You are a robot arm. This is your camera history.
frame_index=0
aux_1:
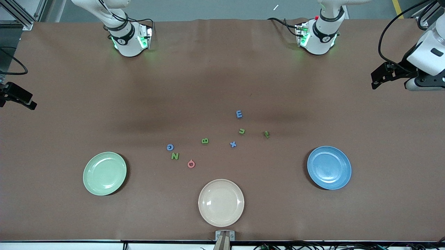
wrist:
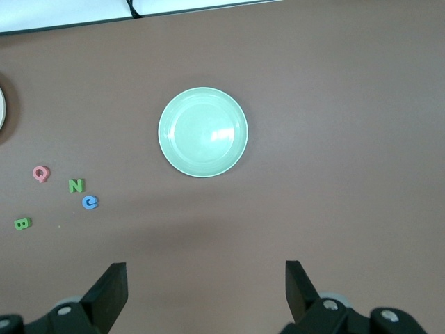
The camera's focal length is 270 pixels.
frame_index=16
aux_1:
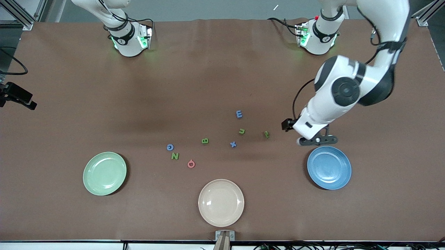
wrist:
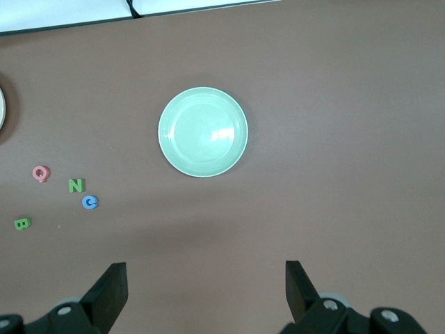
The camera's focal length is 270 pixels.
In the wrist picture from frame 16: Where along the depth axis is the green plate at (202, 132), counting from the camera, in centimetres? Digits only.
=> 61.1
